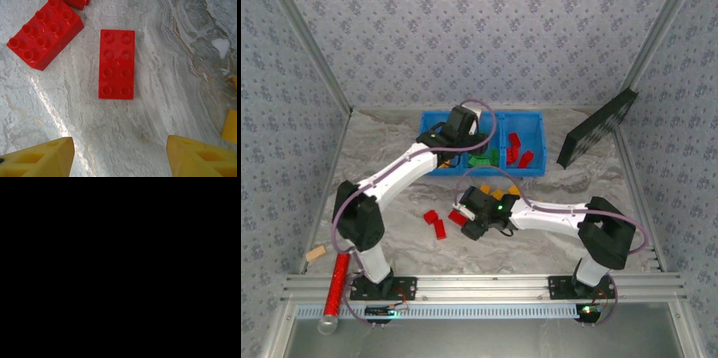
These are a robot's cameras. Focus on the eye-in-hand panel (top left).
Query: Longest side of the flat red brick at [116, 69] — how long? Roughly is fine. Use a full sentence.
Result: In real life, the flat red brick at [116, 69] is about 0.06 metres long.
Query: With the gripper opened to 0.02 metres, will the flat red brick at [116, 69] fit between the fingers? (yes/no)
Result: no
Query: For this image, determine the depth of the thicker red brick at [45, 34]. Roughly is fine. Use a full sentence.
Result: The range from the camera to the thicker red brick at [45, 34] is 0.13 metres.
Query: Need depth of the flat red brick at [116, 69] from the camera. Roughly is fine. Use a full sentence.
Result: In this image, the depth of the flat red brick at [116, 69] is roughly 0.13 metres.
